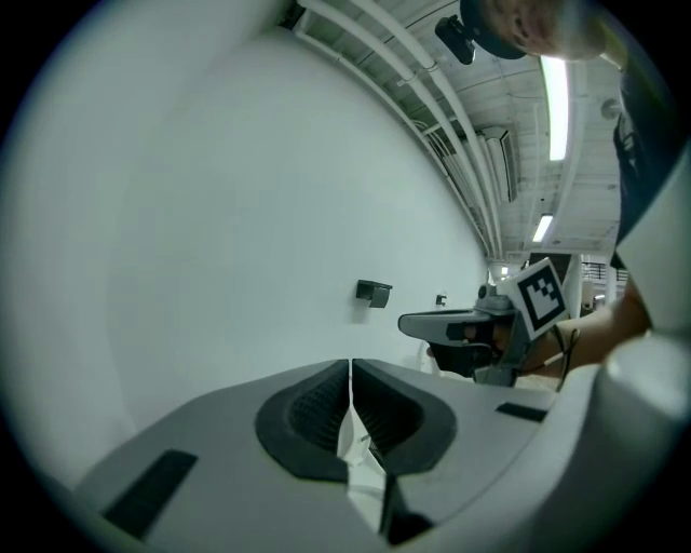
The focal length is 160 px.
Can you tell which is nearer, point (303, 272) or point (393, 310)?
point (303, 272)

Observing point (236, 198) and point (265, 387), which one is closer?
point (265, 387)

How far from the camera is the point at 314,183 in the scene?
68.6 centimetres

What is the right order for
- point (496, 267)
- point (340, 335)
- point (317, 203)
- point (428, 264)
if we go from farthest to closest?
point (496, 267) → point (428, 264) → point (340, 335) → point (317, 203)

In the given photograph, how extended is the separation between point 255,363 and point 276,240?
50.8cm

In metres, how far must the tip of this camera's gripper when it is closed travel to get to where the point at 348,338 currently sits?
0.805

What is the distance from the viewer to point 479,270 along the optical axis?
3.346 metres

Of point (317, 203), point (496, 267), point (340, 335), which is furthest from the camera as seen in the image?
point (496, 267)

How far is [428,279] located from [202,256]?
1.572 metres

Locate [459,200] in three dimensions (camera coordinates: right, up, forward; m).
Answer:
(1.683, 1.140, 2.055)

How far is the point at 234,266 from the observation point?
20.23 inches

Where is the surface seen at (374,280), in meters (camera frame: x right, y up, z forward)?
(0.154, -0.028, 0.955)

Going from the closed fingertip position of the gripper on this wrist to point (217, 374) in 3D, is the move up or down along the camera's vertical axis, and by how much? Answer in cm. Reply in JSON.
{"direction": "down", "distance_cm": 32.5}

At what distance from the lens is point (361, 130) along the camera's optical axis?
0.836 metres

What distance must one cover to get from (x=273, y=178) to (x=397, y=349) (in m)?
1.334

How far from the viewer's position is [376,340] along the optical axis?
1.004 metres

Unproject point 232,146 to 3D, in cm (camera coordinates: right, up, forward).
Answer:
(-44.7, 50.1, 45.1)

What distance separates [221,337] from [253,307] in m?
0.165

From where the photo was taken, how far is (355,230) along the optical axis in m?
0.851

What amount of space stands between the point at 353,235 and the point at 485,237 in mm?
3752

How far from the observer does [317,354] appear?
745mm

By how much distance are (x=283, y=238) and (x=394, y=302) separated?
0.832 m

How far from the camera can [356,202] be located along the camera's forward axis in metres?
0.846

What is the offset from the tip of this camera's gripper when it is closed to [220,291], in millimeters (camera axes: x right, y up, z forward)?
(-456, -2, 376)

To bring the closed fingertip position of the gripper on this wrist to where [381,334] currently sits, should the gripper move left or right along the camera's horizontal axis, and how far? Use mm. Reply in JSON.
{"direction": "right", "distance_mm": 215}

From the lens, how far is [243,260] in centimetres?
53.2

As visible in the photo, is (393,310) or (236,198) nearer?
(236,198)
